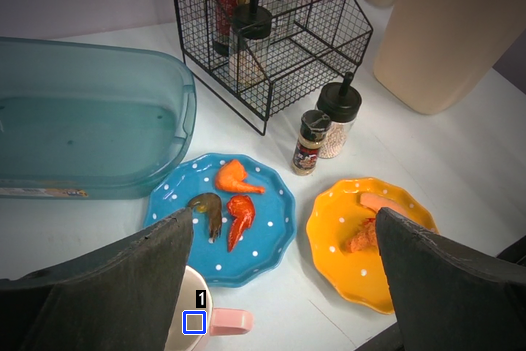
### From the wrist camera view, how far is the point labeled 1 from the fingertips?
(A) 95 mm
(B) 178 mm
(B) 178 mm

